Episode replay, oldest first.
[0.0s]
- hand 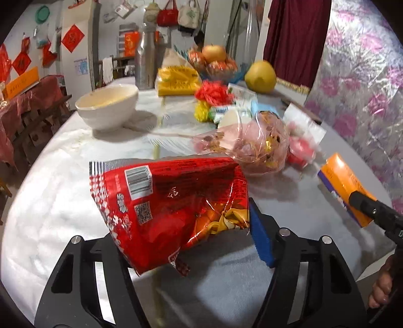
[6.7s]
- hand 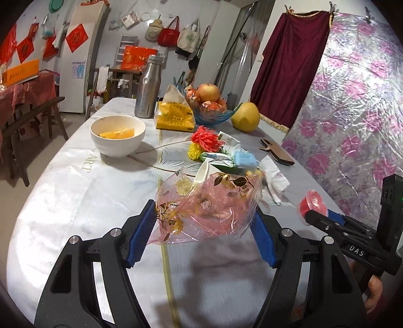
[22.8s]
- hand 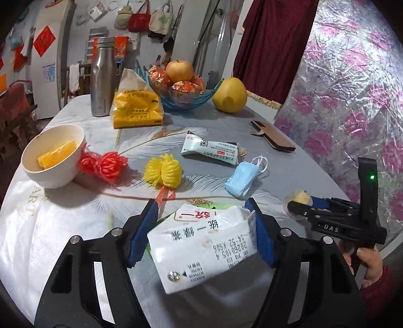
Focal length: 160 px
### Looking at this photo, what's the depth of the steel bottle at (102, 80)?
28.4cm

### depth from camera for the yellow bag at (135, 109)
31.5cm

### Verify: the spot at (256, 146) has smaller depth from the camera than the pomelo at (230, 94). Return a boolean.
True

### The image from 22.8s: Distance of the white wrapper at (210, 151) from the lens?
26.1cm

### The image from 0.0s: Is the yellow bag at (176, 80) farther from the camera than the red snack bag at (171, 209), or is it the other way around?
The yellow bag

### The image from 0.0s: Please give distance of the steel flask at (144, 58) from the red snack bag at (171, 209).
44.4cm

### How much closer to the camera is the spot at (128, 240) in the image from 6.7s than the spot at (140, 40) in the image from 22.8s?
141.5cm

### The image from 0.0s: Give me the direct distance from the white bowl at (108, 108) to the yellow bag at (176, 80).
23.9cm

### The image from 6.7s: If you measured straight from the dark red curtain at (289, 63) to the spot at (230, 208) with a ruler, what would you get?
111.1cm

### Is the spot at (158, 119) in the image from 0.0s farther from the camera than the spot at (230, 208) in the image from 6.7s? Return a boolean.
True

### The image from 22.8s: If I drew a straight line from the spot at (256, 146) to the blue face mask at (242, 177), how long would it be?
18.1cm

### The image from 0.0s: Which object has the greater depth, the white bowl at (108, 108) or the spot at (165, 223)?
The white bowl at (108, 108)

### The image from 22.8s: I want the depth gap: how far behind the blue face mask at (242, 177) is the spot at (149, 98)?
9.4cm

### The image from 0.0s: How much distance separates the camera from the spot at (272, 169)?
16.4cm

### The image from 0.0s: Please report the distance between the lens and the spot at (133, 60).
152.6cm

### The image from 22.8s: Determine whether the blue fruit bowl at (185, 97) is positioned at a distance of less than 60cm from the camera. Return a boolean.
True

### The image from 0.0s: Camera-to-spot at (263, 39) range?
90.8cm

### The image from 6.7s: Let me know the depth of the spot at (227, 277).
15.1cm

